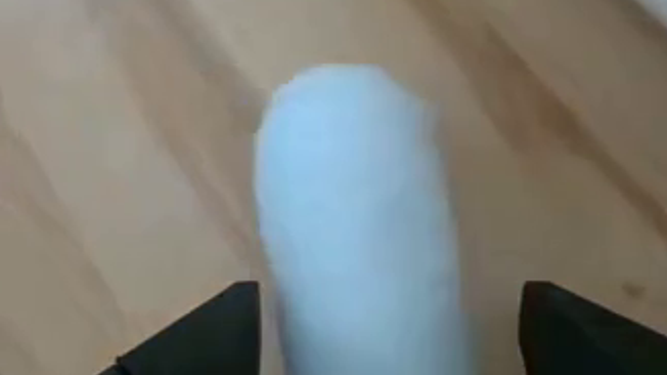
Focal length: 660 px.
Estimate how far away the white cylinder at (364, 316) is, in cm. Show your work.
Actual span ≈ 3.2 cm
Edges: (278, 329), (459, 303)
Span in pixels = √((459 - 278)² + (329 - 303)²) = 183 px
Depth = focal length · actual span / span in pixels = 660 · 3.2 / 183 = 11.5 cm
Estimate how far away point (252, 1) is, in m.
0.148
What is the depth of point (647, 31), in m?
0.137
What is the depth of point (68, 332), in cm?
12.7
